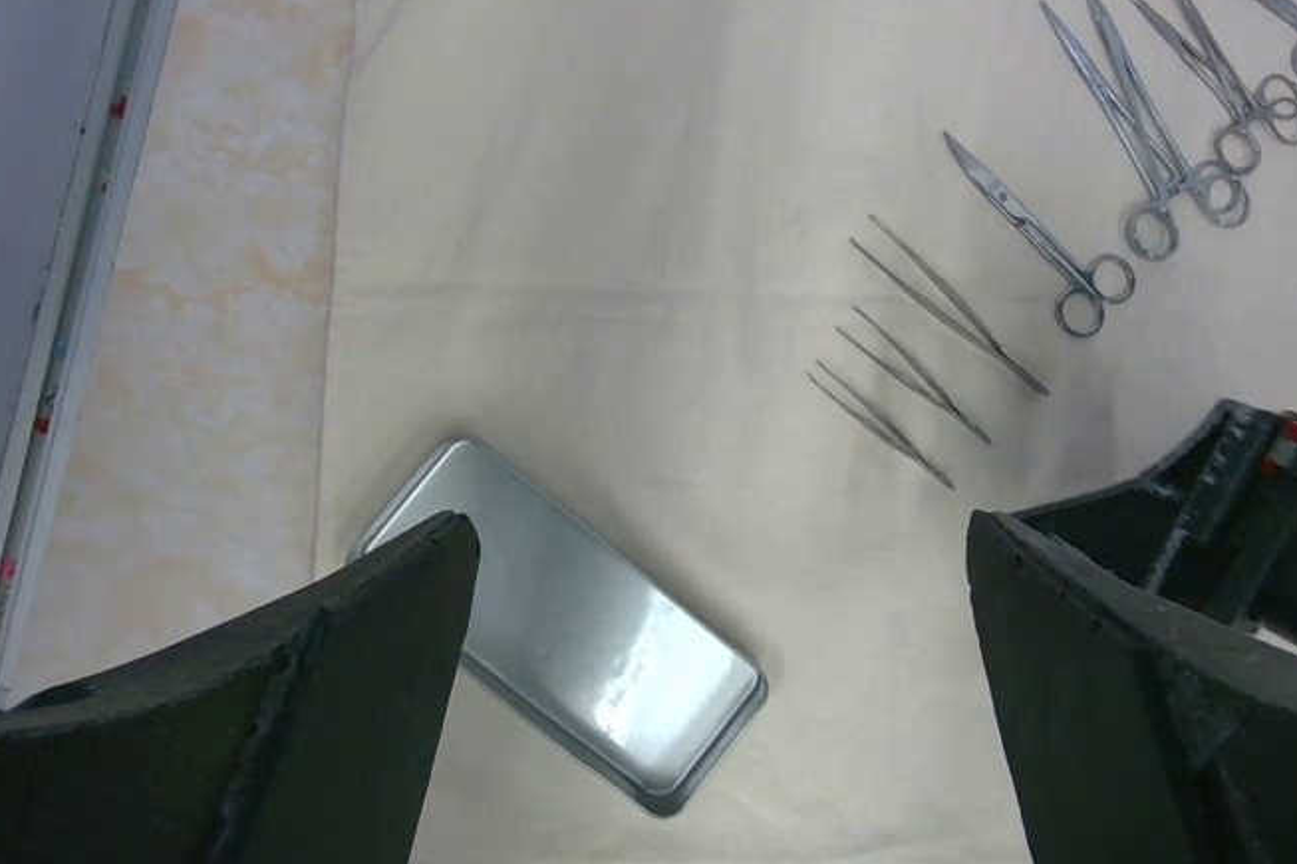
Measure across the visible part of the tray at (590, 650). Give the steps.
True size ≈ 20.8 cm
Edge pixels: (399, 495), (719, 757)
Apparent size = √((719 − 399)² + (757 − 495)²) = 414 px
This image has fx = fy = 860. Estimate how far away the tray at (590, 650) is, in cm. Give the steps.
Distance from the camera = focal length × true size / apparent size = 860 × 20.8 / 414 = 43.2 cm
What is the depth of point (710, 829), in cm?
43.7
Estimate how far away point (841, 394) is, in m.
0.454
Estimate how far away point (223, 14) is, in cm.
43.1
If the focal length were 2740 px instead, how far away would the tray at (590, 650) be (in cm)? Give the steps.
Distance from the camera = focal length × true size / apparent size = 2740 × 20.8 / 414 = 137.7 cm
